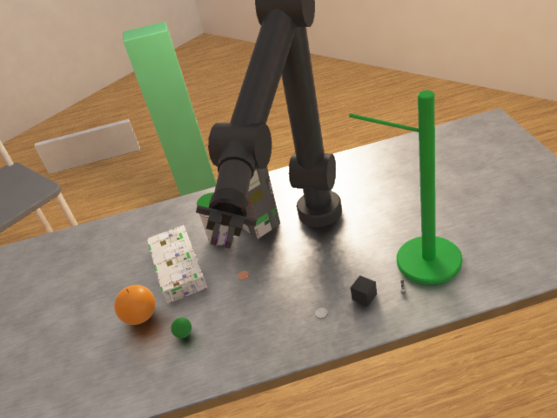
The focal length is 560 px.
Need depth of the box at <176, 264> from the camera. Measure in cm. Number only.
122.1
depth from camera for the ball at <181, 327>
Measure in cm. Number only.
108.2
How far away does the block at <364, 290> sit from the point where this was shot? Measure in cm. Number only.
106.5
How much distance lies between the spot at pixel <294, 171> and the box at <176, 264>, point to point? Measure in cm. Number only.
32.4
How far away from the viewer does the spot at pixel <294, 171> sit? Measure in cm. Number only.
122.1
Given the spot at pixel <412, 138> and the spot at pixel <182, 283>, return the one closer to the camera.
spot at pixel <182, 283>
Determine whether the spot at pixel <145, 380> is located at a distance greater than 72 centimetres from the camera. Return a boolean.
true
